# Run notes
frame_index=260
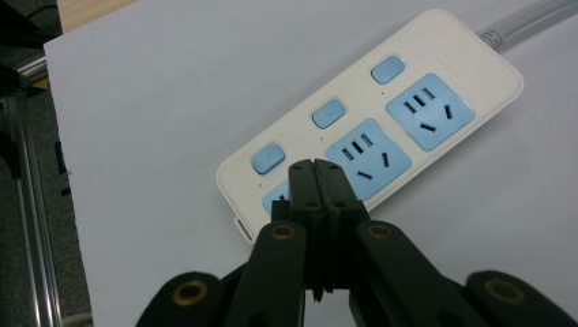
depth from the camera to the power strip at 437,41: 6.5 inches
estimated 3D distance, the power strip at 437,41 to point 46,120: 56.6 inches
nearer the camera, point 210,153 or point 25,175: point 210,153
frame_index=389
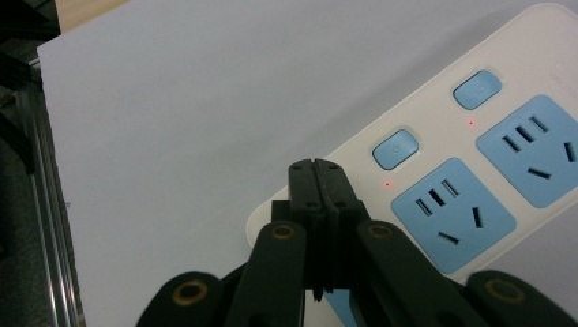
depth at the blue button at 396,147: 4.9 inches
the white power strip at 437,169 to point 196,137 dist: 5.1 inches
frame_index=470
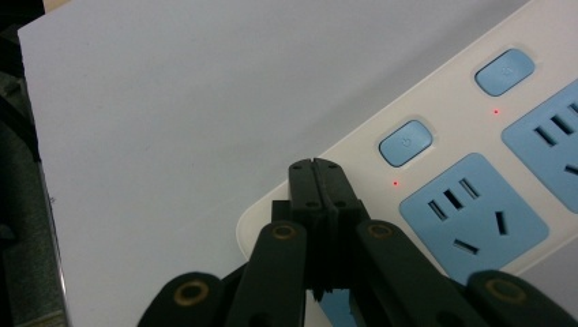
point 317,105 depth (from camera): 5.8 inches
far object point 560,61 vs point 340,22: point 340,22
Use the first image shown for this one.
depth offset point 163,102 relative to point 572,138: 2.0 inches
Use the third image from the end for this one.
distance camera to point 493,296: 2.1 inches
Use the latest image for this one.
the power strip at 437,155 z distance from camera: 4.1 inches
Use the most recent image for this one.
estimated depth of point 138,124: 6.7 inches
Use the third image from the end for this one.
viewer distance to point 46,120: 45.4 inches
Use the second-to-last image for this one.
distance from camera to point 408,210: 4.6 inches
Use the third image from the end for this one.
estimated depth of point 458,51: 6.4 inches
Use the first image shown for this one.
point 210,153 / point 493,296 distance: 7.1 inches
